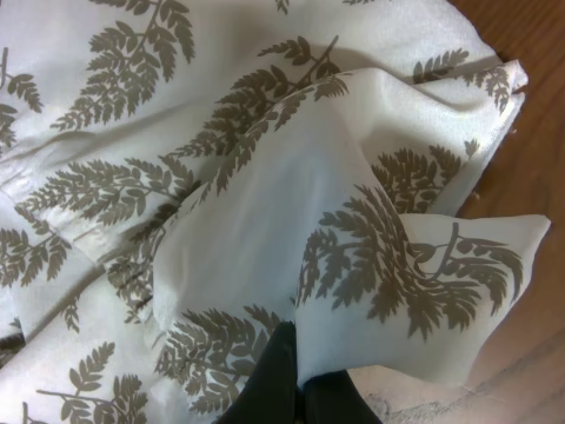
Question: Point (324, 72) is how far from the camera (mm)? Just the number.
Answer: 190

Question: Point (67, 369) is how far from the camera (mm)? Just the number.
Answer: 207

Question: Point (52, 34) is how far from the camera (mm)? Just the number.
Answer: 203

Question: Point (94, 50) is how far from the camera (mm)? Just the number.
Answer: 203

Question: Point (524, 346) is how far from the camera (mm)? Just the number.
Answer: 188

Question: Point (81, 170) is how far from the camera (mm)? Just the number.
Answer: 208

